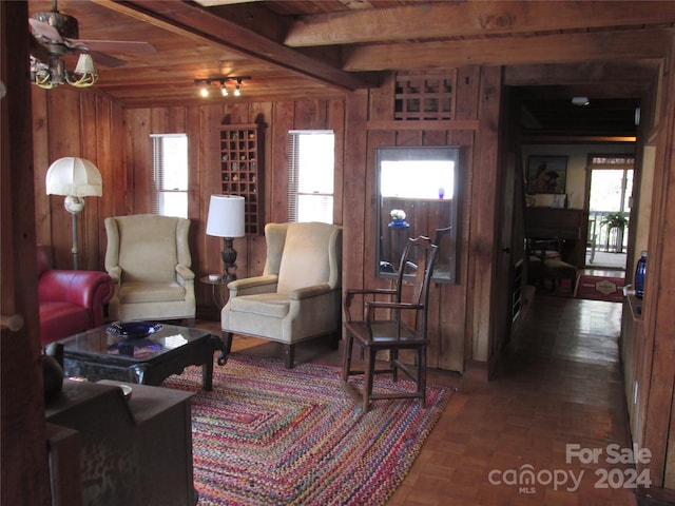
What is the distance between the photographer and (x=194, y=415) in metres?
3.33

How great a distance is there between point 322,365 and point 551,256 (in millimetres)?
5269

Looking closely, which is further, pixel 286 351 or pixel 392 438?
pixel 286 351

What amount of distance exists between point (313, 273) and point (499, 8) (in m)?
2.64

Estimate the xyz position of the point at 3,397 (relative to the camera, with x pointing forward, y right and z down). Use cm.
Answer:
(129, -75, 33)

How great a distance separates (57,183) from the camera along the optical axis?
15.4 ft

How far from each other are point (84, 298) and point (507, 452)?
3.27 metres

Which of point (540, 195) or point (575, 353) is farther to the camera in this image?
point (540, 195)

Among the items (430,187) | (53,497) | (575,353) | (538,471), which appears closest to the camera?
(53,497)

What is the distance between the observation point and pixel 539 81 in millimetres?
3787

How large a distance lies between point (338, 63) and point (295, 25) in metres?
0.69

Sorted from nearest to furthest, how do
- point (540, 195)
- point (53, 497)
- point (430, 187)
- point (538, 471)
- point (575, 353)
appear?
point (53, 497) < point (538, 471) < point (430, 187) < point (575, 353) < point (540, 195)

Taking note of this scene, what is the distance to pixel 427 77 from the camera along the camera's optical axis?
405 cm

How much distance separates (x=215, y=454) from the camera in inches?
113

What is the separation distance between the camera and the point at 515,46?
11.3ft

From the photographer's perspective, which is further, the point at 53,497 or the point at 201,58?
the point at 201,58

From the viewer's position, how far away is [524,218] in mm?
5715

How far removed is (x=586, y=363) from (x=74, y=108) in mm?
4989

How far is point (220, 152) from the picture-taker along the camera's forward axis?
17.9ft

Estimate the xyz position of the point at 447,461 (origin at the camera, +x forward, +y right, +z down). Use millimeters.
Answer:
(2869, 550, 1040)

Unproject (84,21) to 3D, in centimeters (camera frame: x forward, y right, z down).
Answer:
(344, -151, -138)

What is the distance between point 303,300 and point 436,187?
127 centimetres

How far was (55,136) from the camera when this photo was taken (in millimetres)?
5176
